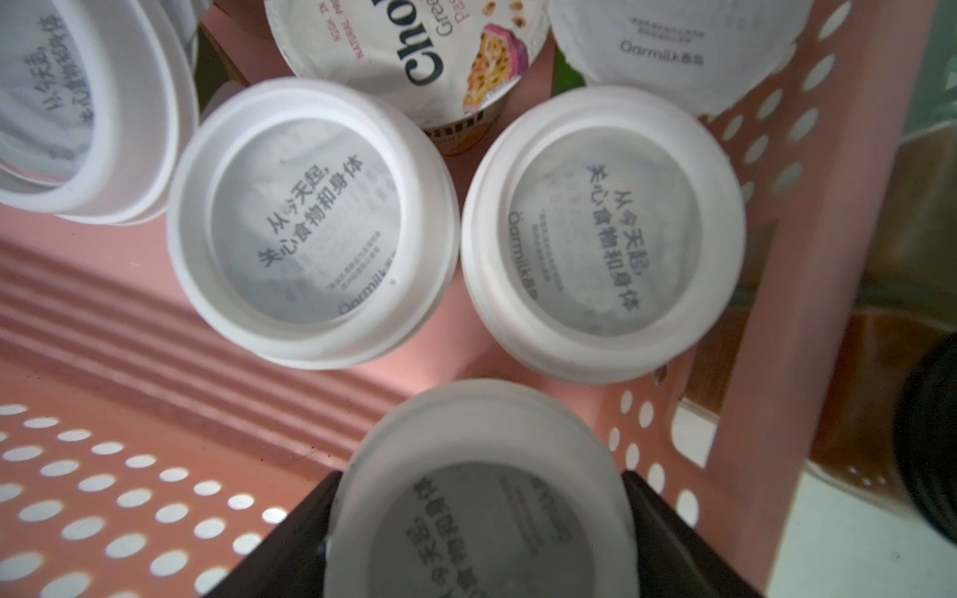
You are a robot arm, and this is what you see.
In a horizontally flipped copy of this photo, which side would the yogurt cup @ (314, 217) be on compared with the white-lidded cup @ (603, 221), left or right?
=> right
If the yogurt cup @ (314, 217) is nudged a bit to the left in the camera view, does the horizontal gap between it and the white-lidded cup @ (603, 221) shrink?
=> no
